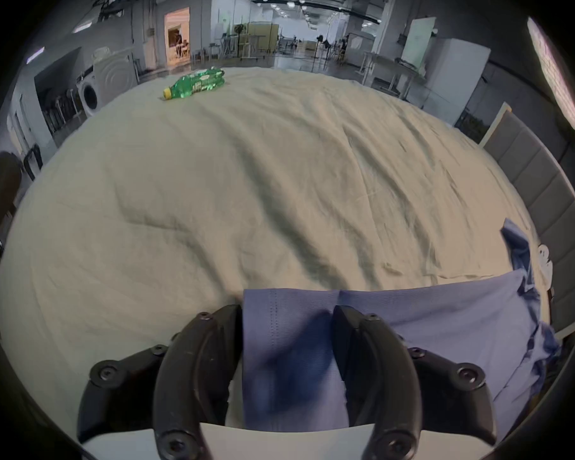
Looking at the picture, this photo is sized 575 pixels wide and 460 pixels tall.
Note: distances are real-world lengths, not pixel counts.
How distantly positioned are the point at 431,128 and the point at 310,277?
57.1 cm

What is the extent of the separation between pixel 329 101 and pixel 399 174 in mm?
221

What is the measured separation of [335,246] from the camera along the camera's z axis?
127mm

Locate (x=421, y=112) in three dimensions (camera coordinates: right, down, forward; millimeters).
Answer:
(498, -435, 450)

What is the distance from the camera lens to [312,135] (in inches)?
8.08

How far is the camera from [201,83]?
309 mm

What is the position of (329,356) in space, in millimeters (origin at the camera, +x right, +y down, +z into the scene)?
(29, 87, 103)

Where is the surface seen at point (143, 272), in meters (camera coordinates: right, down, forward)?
(-0.105, 0.031, 0.101)

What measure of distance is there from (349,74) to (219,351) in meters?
4.736

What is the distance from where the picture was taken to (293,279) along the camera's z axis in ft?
0.368

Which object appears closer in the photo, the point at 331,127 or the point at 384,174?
the point at 384,174

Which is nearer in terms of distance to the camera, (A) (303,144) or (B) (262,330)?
(B) (262,330)

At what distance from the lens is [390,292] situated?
0.126m

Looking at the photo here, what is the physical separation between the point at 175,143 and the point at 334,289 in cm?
23.3

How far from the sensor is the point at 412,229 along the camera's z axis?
5.66 inches

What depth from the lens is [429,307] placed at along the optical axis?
121 millimetres

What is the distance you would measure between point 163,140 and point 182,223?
0.153 metres

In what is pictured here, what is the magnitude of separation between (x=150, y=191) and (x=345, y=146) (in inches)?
8.80

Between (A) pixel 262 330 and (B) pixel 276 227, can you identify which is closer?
(A) pixel 262 330

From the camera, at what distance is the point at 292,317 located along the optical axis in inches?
4.38

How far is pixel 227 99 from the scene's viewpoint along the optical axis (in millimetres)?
265

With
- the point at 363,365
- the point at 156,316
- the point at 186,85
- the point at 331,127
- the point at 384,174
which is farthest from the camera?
the point at 186,85

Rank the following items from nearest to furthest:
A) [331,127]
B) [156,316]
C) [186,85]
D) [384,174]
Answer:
1. [156,316]
2. [384,174]
3. [331,127]
4. [186,85]
